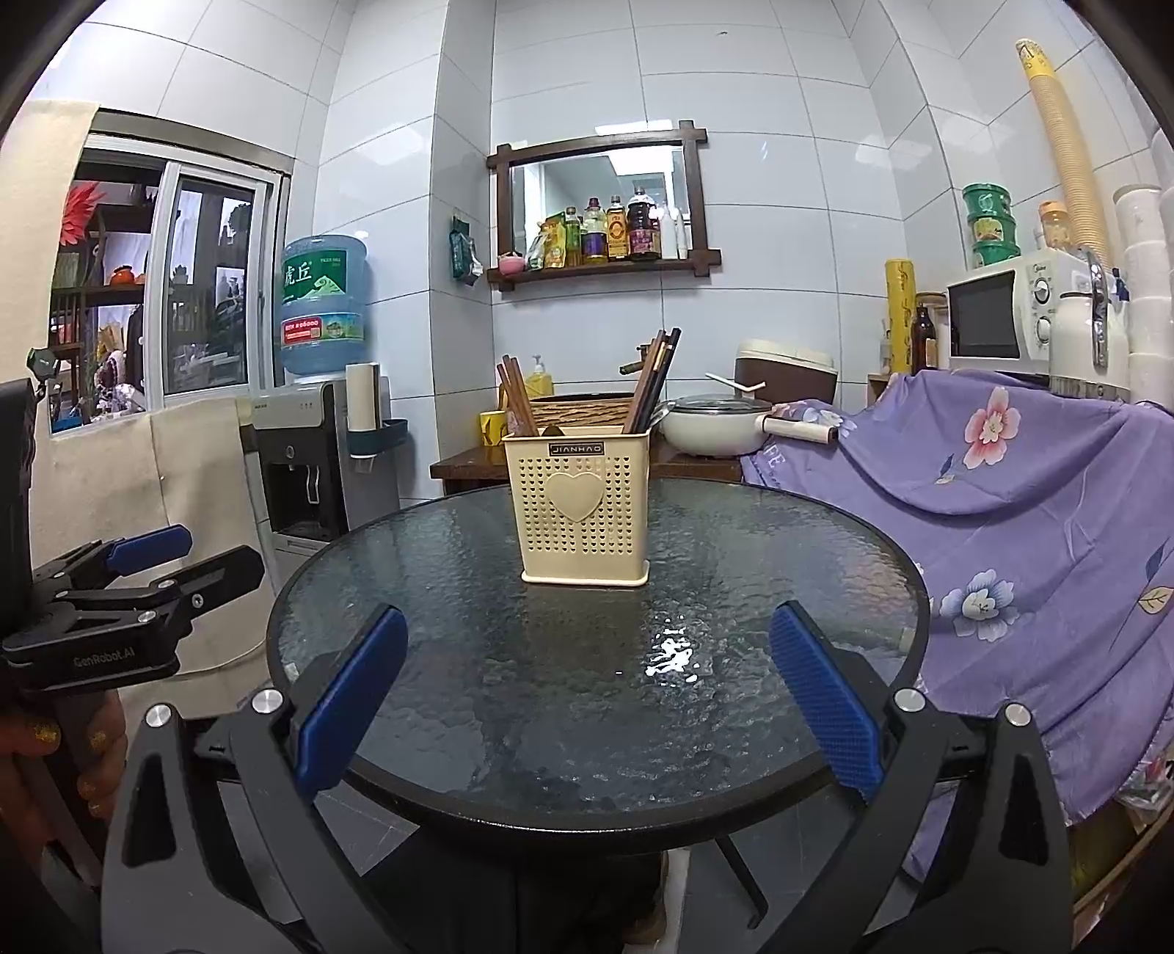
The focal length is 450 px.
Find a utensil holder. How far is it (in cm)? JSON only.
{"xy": [584, 507], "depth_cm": 44.0}
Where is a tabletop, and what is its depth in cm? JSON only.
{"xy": [771, 588], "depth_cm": 42.4}
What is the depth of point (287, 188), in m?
1.021
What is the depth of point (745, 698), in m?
0.271
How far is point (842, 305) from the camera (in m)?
1.238
